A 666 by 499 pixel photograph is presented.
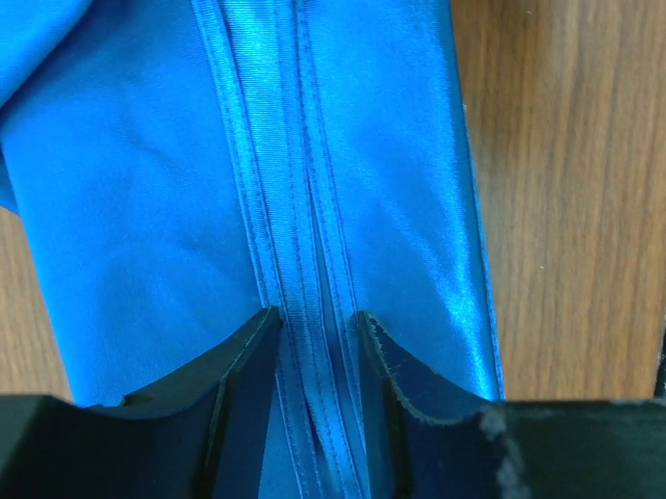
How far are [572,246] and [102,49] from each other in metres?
0.178

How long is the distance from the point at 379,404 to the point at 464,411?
21 millimetres

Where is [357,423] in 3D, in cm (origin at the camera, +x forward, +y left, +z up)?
(15.4, -0.7, -6.5)

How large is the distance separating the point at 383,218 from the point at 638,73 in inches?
4.15

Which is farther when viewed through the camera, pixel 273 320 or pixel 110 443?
pixel 273 320

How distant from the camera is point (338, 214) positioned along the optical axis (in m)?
0.141

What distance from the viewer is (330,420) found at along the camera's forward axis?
0.153 meters

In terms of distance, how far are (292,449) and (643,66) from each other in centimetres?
19.0

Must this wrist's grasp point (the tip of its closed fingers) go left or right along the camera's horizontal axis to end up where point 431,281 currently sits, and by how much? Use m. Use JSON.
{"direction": "right", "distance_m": 0.040}

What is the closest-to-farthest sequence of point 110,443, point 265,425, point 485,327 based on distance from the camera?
point 110,443
point 265,425
point 485,327

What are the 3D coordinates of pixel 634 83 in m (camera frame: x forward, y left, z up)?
(0.144, -0.106, 0.061)

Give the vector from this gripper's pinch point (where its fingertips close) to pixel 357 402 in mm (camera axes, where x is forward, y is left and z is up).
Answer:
(5, -15, -33)

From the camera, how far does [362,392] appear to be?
0.124 m

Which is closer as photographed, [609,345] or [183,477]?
[183,477]

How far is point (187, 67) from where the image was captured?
0.132 metres

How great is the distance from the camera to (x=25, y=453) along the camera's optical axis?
3.3 cm

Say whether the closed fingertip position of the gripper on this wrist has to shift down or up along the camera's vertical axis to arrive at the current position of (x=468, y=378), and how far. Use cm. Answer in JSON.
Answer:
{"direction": "down", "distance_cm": 2.2}

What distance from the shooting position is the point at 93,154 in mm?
133

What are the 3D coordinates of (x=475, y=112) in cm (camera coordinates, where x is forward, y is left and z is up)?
(14.4, -4.8, 5.0)

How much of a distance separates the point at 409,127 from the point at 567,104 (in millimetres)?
61

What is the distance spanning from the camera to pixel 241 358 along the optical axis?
0.097m

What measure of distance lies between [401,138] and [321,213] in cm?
3.7

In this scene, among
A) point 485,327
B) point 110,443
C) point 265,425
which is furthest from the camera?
point 485,327

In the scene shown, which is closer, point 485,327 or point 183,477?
point 183,477

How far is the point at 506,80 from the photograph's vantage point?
14.3cm

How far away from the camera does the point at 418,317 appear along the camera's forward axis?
0.479 ft

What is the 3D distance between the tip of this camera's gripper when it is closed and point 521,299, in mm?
79
